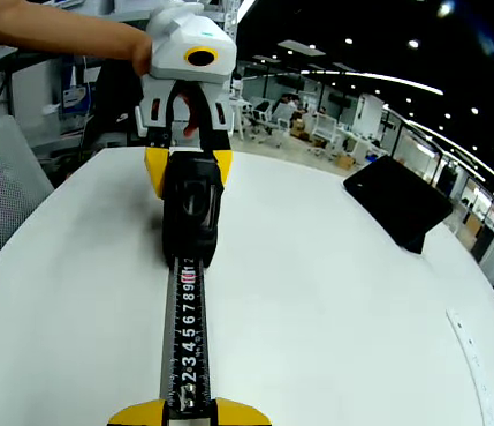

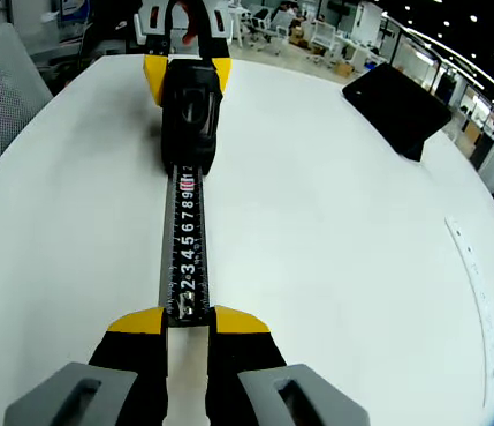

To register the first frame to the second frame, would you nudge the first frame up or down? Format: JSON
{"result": "up"}
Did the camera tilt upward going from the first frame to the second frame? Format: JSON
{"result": "no"}
